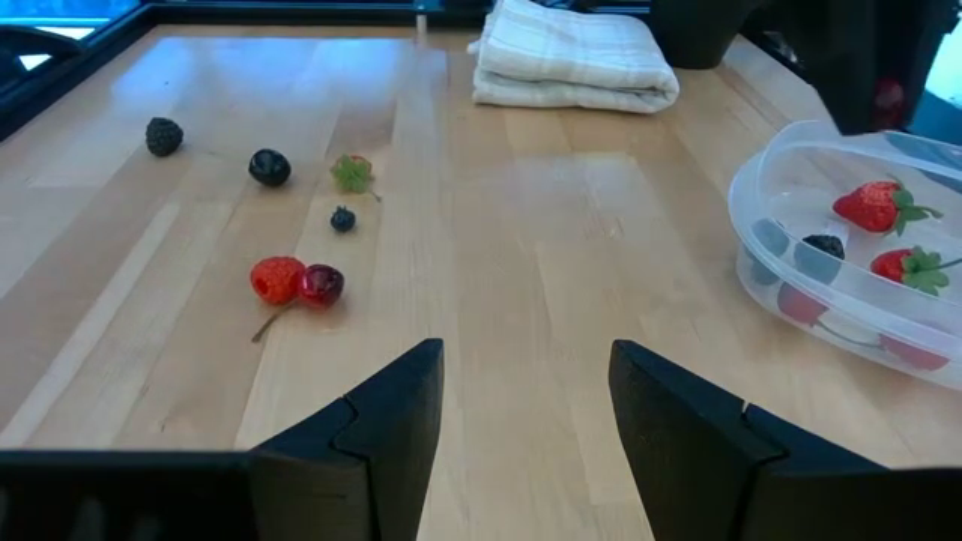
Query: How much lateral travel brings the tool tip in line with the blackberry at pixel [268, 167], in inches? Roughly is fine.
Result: 6 in to the left
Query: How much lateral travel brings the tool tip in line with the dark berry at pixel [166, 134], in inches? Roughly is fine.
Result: 9 in to the left
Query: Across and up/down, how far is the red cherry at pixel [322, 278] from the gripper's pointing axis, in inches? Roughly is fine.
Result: 4 in to the left, then 1 in down
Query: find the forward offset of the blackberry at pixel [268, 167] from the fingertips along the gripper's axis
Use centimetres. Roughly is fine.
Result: ~22 cm
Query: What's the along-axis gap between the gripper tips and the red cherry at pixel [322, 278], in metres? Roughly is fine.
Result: ~0.13 m
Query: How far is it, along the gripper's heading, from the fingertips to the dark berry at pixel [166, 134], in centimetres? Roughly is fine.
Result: ~26 cm
